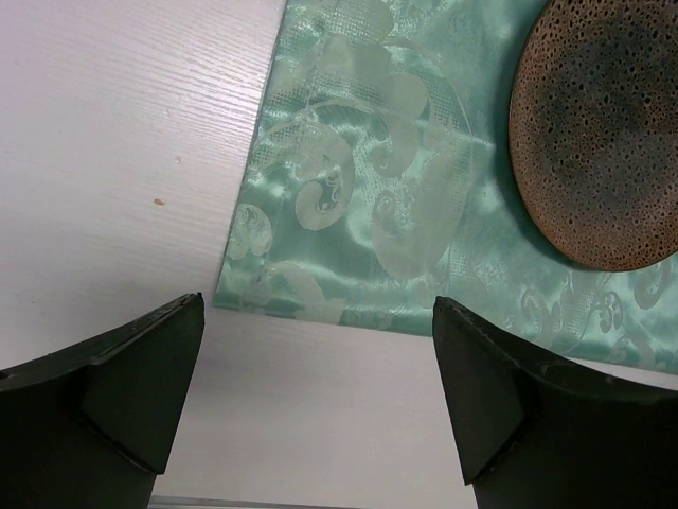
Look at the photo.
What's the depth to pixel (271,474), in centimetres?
Maybe 32.1cm.
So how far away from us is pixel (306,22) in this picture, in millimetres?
About 266mm from the camera.
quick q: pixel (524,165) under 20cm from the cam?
no
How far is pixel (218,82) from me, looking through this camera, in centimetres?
I'd estimate 26.1cm.
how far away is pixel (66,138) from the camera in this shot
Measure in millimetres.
Roughly 245mm from the viewpoint.
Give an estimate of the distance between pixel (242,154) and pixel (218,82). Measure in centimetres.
About 4.6cm, straight-line.
